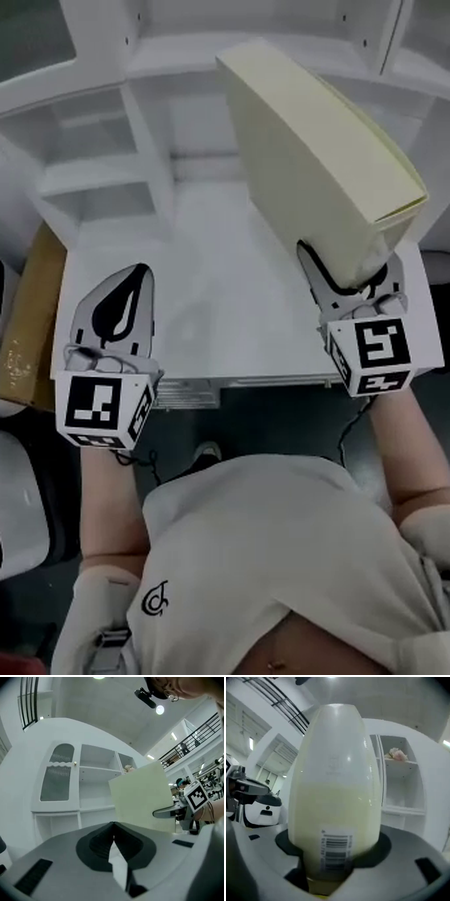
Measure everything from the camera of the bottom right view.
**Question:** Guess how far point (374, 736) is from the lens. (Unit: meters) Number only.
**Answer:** 0.454

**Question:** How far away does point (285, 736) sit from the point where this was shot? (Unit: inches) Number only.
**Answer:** 38.5

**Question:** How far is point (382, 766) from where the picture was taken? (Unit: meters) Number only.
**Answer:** 0.349

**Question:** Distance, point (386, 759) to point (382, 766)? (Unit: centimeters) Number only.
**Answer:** 6.5

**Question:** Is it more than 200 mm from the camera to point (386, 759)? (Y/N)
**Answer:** Y

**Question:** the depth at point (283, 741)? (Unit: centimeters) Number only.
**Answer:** 107.4

